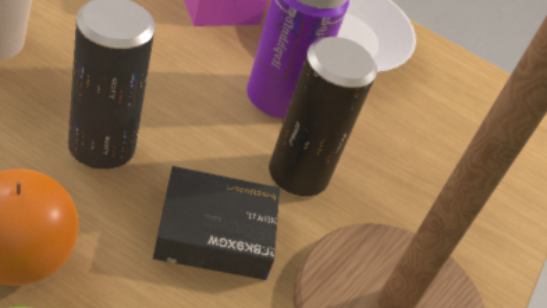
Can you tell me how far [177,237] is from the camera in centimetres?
56.5

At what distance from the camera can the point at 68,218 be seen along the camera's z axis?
0.520 meters

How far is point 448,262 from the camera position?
62.6 centimetres

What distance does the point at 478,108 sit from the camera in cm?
79.0

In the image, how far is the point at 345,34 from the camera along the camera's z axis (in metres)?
0.814

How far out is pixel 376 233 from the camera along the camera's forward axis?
62.9 centimetres
